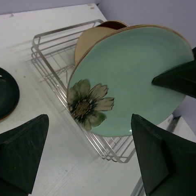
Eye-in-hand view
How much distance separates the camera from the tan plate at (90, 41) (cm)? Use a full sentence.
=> The camera sees the tan plate at (90, 41) at a depth of 49.1 centimetres.
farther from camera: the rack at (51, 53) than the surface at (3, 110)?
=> Yes.
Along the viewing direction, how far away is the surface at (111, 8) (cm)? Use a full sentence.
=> Along the camera's viewing axis, the surface at (111, 8) is 80.7 centimetres out.
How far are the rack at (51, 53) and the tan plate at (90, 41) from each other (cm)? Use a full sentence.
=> The estimated distance from the tan plate at (90, 41) to the rack at (51, 53) is 13.9 centimetres.
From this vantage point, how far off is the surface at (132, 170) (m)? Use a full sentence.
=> The surface at (132, 170) lies at roughly 0.547 metres from the camera.
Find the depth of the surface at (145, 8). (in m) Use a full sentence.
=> The camera is separated from the surface at (145, 8) by 0.720 metres.
